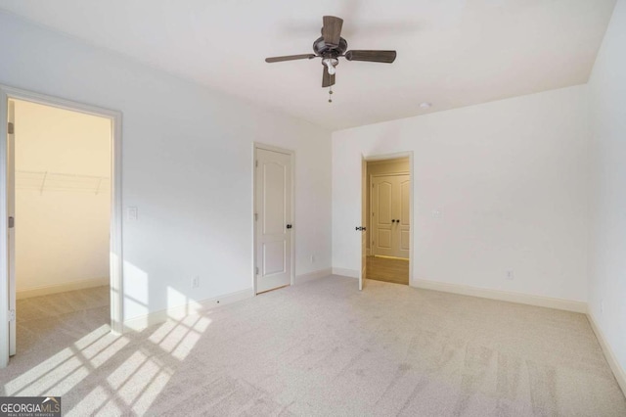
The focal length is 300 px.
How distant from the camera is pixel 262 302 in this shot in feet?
12.6

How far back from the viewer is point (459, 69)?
3068 millimetres

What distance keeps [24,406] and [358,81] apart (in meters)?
3.82

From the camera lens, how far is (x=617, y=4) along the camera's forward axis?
2.07 meters

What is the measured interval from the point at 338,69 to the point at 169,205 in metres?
2.29

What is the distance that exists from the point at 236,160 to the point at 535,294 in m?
4.15

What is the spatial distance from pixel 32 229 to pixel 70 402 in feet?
10.8

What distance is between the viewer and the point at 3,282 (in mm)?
2270

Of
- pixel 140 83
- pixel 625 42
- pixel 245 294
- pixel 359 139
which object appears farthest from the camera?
pixel 359 139

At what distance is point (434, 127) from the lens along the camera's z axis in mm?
4496

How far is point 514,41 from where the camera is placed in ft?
8.39

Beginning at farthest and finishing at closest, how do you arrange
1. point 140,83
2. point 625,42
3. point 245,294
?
point 245,294 > point 140,83 > point 625,42

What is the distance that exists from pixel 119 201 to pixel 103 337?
50.0 inches

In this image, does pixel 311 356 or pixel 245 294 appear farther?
pixel 245 294

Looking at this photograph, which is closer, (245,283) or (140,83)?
(140,83)

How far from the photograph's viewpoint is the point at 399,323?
316 centimetres

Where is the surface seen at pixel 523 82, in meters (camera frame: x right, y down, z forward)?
(2.38, -1.42, 3.38)

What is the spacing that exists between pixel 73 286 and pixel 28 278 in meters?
0.51

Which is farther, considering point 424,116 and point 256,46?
point 424,116

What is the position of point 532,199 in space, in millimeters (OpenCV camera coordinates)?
(2753, -117, 3754)

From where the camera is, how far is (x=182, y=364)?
231 cm

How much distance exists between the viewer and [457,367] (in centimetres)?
229

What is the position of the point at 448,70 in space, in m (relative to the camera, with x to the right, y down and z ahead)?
(1.41, -1.43, 3.11)
